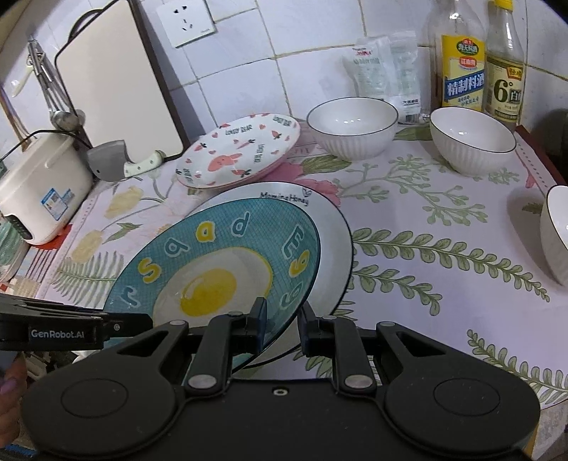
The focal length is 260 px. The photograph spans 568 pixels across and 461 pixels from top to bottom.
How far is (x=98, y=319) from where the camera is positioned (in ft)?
0.417

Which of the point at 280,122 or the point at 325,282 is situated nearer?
the point at 325,282

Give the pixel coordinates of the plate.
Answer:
[220,273]

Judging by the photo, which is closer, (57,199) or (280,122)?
(280,122)

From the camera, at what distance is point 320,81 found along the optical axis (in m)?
0.371

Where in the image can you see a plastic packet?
[383, 71]

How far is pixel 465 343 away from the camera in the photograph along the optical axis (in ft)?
0.526

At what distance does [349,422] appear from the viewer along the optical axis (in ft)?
0.146

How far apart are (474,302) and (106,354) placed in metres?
0.247

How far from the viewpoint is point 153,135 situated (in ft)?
1.451

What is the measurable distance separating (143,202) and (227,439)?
0.450m

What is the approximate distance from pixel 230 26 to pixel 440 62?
1.080 ft

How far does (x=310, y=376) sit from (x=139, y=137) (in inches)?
20.46

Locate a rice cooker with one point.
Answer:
(39,184)

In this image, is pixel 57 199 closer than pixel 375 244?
No

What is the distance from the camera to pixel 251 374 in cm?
19.7

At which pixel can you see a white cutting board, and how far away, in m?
(117, 95), 0.385 m

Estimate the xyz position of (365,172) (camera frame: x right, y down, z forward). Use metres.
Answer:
(0.108, -0.093, 0.308)

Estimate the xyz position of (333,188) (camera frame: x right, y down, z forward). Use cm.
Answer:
(6.4, -7.0, 30.5)

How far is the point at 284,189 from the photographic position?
270 mm

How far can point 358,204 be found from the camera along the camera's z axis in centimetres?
27.9
